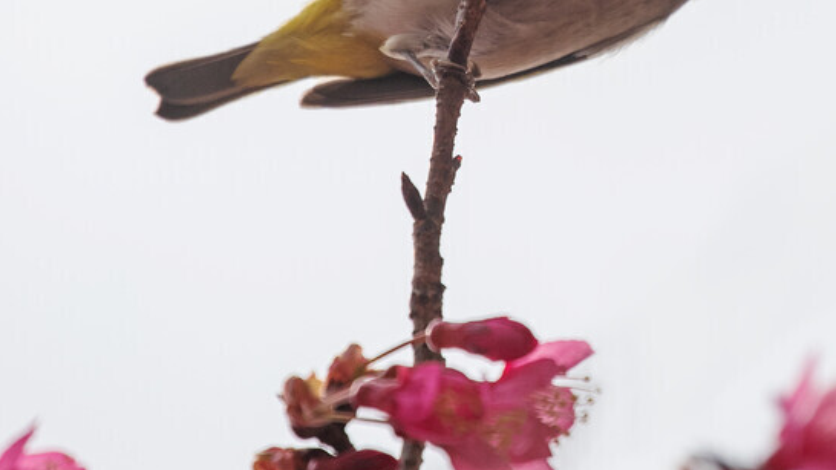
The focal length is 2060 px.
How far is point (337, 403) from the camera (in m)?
0.320
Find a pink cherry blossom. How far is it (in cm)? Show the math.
Position in the image: (483, 412)
Opposite edges: (355, 400), (571, 412)
Span in the image = sqrt((571 - 355)^2 + (412 - 400)^2) = 216 px
Real span: about 3.4 cm
Distance = focal length * real span / span in the image = 2060 * 3.4 / 216 = 32.4 cm
